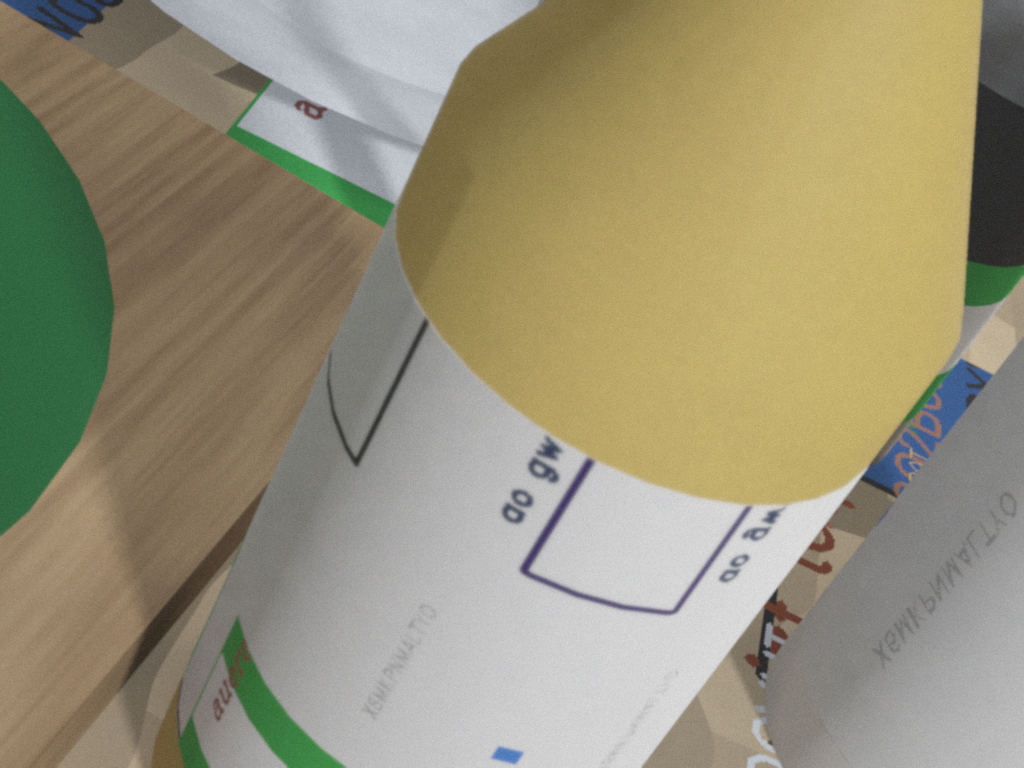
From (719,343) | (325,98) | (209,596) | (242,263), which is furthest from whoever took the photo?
(325,98)

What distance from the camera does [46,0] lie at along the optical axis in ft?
1.321

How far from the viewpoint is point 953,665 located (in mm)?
280

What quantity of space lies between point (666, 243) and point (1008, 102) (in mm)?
185

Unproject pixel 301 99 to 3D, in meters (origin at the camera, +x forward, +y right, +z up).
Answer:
(0.416, -0.052, 0.070)

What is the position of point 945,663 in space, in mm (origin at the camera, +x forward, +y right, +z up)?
(281, 72, -47)

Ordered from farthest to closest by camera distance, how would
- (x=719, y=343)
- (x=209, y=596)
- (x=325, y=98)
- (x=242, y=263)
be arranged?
(x=325, y=98) → (x=242, y=263) → (x=209, y=596) → (x=719, y=343)

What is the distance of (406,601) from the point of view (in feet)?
0.655

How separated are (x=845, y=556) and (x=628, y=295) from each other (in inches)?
8.43

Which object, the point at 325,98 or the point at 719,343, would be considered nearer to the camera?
the point at 719,343

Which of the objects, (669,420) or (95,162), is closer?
(669,420)

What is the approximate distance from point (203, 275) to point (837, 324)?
0.179 m

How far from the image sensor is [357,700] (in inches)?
8.29

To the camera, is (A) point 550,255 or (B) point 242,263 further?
(B) point 242,263

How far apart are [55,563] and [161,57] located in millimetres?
181

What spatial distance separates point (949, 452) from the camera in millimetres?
289

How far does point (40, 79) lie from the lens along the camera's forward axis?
13.77 inches

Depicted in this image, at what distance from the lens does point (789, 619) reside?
346mm

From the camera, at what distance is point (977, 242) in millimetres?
348

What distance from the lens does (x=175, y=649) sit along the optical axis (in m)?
0.277

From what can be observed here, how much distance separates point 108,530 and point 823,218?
0.143 meters

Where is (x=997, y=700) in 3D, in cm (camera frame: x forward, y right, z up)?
(27.6, 8.0, -5.2)

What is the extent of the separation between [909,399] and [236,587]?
0.318 ft
